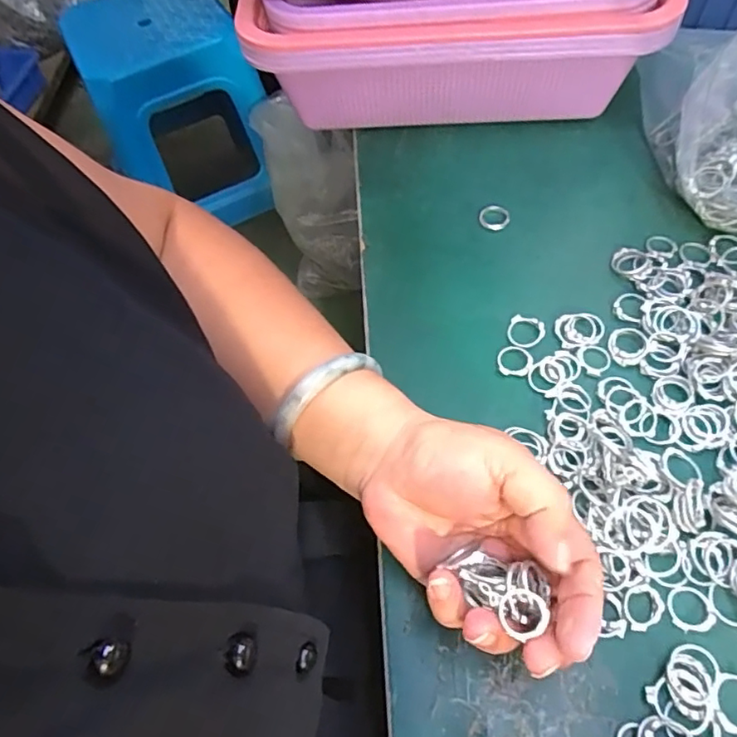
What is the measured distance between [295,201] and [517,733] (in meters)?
0.991

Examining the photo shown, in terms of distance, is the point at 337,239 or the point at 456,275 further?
the point at 337,239

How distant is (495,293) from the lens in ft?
1.198

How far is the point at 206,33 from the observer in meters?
0.966

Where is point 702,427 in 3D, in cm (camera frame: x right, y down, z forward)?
(18.5, 3.3, 30.5)

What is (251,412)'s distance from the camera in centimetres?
25.2

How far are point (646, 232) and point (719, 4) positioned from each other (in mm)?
277

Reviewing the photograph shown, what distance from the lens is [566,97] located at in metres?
0.409

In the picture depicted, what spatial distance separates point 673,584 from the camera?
27.0 cm

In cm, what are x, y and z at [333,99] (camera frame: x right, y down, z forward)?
(-2.5, -19.7, 40.8)

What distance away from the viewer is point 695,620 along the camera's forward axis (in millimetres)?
262

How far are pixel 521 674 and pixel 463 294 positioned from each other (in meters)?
0.219

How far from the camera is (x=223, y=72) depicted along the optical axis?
992 mm

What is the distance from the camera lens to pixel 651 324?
0.339m

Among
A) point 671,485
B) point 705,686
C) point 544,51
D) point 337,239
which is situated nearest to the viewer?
point 705,686

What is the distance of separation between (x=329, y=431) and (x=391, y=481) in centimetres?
4.0

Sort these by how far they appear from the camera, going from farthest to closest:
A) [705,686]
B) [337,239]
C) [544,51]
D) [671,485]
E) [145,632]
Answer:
[337,239] > [544,51] > [671,485] > [705,686] > [145,632]

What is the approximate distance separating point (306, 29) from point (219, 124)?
1173 millimetres

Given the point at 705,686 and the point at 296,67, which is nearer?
the point at 705,686

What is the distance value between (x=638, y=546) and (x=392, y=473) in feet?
0.428

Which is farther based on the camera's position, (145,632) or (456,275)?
(456,275)

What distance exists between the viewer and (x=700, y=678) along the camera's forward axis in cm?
24.5

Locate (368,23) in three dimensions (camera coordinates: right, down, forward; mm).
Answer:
(0, -226, 363)
